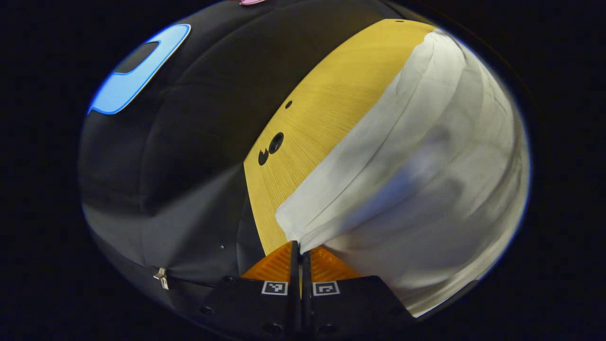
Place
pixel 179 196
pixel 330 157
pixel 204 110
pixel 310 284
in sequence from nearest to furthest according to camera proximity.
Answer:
pixel 310 284 → pixel 330 157 → pixel 204 110 → pixel 179 196

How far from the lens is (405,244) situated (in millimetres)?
84

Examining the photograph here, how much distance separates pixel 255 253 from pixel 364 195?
0.466m

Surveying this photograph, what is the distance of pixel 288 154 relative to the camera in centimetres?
27.6

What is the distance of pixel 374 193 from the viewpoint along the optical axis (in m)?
0.116

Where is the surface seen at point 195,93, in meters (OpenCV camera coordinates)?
(-0.234, -0.196, 0.223)

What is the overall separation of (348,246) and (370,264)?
1.18 inches

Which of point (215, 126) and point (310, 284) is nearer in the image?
point (310, 284)

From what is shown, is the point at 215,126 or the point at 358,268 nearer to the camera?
the point at 358,268

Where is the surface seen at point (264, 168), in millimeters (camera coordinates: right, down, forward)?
(-85, -10, 331)

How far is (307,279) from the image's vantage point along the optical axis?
0.074 meters

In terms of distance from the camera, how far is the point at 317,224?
14.9cm

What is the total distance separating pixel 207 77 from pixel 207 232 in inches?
19.50

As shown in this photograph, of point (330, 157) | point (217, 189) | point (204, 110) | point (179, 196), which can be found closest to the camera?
point (330, 157)

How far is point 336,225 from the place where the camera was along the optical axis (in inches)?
5.13

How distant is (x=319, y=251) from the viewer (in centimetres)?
11.4

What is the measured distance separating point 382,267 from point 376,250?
19mm

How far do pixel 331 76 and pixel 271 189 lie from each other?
303mm

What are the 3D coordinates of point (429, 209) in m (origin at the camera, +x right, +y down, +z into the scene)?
(0.096, 0.031, 0.081)

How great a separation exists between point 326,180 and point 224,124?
0.322m

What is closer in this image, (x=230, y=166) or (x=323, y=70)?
(x=323, y=70)

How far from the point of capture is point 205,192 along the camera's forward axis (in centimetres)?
40.6

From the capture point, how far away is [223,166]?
42.7cm
